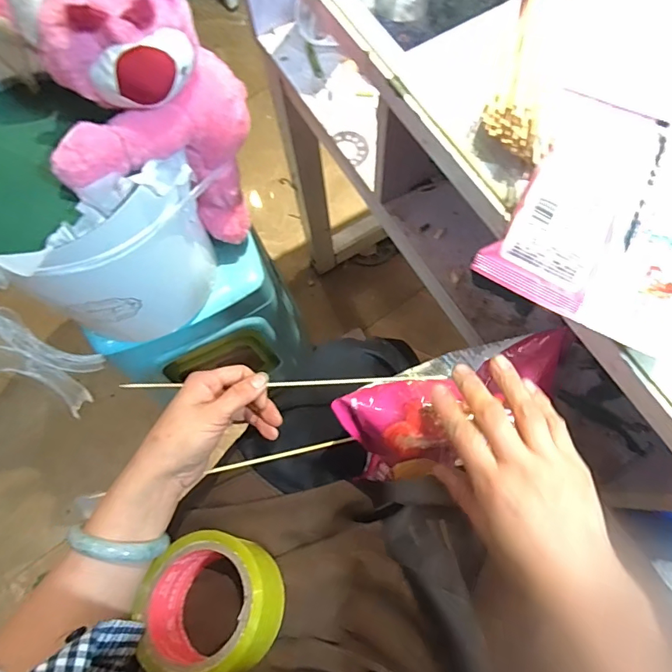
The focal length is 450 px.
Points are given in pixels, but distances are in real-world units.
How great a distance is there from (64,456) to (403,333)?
0.833m

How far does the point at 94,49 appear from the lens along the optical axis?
0.385m

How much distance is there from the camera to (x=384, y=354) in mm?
457

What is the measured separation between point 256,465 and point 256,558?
0.078 meters

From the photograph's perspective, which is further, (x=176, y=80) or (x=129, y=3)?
(x=176, y=80)

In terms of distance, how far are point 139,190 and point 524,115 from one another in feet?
1.144

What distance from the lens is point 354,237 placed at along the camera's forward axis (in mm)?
1115

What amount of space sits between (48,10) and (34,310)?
32.48 inches

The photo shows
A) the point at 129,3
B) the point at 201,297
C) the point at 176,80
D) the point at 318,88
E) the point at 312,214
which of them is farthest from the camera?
the point at 312,214

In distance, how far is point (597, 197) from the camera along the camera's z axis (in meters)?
0.284

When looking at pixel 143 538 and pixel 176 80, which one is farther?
pixel 176 80

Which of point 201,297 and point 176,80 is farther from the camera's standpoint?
point 201,297

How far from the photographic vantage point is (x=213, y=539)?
0.360m

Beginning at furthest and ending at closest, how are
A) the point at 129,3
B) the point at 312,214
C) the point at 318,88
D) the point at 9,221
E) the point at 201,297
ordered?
the point at 312,214 > the point at 201,297 > the point at 318,88 > the point at 9,221 > the point at 129,3

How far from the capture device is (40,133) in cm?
47.7

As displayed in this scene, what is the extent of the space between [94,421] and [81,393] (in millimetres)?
537

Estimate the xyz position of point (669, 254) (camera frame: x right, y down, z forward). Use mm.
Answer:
(210, -50, 273)

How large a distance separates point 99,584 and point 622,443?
0.456m

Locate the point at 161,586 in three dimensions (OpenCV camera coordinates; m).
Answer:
(-0.137, 0.199, 0.364)

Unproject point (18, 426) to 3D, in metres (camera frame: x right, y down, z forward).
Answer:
(-0.712, 0.208, 1.059)

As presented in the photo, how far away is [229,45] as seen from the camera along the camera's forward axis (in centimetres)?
143.5

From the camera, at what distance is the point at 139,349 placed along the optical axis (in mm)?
663

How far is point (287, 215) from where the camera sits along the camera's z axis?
3.949 ft
